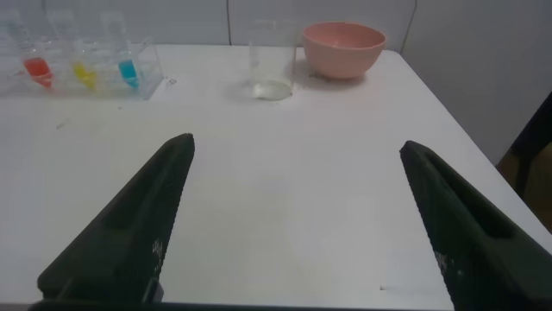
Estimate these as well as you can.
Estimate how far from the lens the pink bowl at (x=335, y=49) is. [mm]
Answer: roughly 444 mm
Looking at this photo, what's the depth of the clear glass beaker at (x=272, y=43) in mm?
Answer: roughly 419 mm
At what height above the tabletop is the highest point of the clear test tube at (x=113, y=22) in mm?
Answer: roughly 118 mm
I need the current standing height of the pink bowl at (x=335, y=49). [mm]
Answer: roughly 75 mm
